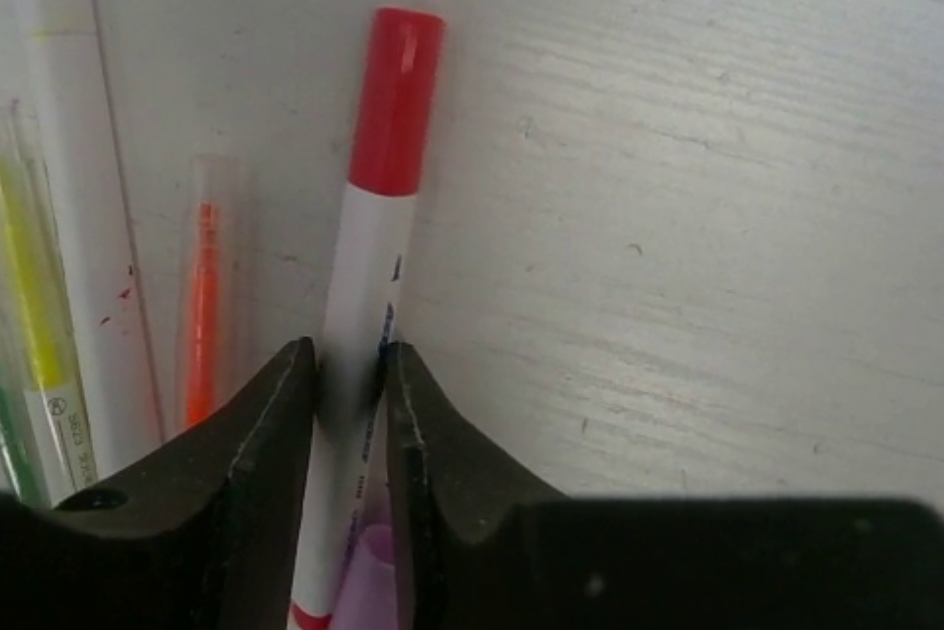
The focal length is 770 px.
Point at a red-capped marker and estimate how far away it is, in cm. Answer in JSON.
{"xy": [406, 44], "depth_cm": 12.5}
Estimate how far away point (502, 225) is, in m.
0.14
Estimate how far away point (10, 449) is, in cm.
15.8
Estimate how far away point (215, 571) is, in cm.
6.5
